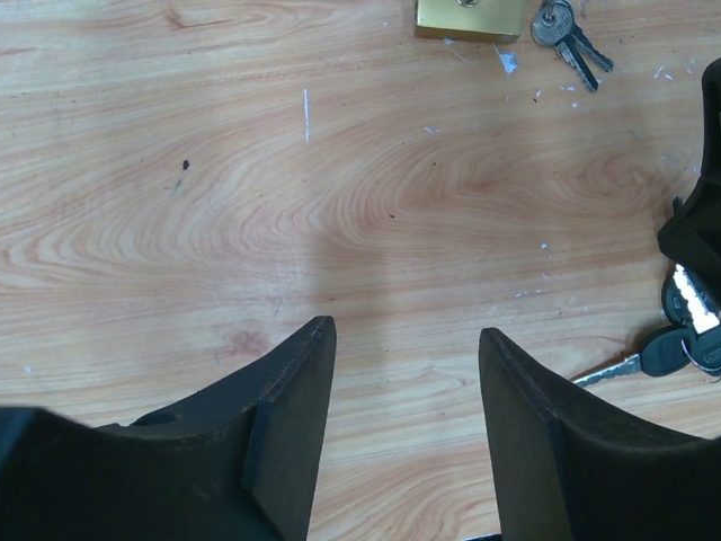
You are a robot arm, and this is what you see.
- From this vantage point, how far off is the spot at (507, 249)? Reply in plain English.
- The spot at (507, 249) is at a depth of 22.2 cm.
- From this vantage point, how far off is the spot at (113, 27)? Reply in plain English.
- The spot at (113, 27) is at a depth of 21.3 cm.
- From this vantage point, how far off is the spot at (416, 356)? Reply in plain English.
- The spot at (416, 356) is at a depth of 22.6 cm.
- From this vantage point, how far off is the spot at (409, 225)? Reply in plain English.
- The spot at (409, 225) is at a depth of 22.1 cm.
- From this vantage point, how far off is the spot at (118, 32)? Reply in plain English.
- The spot at (118, 32) is at a depth of 21.3 cm.
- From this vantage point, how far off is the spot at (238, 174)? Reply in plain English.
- The spot at (238, 174) is at a depth of 21.8 cm.
